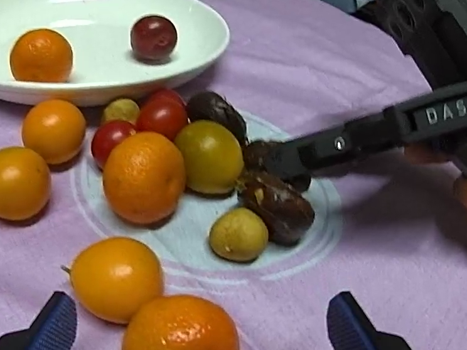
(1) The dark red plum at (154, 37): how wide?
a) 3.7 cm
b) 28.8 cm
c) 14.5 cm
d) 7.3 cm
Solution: a) 3.7 cm
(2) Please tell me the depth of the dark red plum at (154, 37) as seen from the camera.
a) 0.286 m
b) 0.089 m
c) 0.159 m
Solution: a) 0.286 m
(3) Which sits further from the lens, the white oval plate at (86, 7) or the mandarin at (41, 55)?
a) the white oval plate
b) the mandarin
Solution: a) the white oval plate
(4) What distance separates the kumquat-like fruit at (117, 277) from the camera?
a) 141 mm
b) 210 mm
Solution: a) 141 mm
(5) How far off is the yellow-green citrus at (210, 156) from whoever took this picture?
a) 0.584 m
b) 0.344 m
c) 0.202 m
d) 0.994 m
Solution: c) 0.202 m
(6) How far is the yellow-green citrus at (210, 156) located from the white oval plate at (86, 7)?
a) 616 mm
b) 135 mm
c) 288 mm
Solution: c) 288 mm
